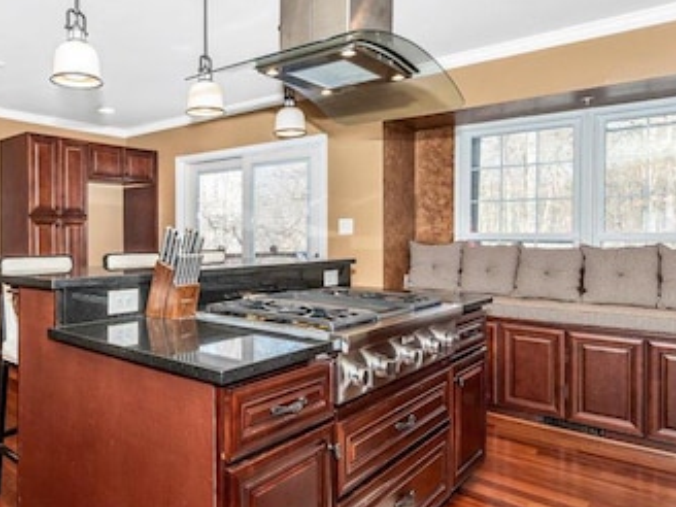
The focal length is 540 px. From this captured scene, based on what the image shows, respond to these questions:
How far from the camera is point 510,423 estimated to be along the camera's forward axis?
383 cm

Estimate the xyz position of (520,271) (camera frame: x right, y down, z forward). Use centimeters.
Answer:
(124, 11, 416)

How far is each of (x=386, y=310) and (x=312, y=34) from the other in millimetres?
1097

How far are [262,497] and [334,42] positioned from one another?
142cm

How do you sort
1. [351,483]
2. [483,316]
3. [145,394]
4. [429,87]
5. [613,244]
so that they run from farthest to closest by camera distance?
1. [613,244]
2. [483,316]
3. [429,87]
4. [351,483]
5. [145,394]

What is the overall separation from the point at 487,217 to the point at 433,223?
43cm

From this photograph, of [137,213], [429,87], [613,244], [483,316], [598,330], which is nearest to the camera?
[429,87]

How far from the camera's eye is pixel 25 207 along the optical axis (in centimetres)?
476

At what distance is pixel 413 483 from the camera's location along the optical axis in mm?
2257

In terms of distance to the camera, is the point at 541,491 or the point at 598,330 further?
the point at 598,330

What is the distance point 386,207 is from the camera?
4.42 meters

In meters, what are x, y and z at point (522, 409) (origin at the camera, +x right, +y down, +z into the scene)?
(1.11, 0.97, 3.76)

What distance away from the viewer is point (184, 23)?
3.11m

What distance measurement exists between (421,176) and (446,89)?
227 centimetres

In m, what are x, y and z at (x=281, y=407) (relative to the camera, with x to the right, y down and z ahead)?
(-0.17, 0.42, 1.50)

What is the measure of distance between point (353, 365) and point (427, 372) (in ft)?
2.31

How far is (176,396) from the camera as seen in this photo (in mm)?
1381

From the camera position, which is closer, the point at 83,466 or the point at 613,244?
the point at 83,466

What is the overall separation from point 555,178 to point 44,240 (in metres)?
4.48

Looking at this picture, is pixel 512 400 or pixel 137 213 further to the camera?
pixel 137 213

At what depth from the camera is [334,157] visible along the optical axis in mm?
4642

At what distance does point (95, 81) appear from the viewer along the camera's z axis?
2.12m

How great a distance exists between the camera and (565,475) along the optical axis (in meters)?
3.13
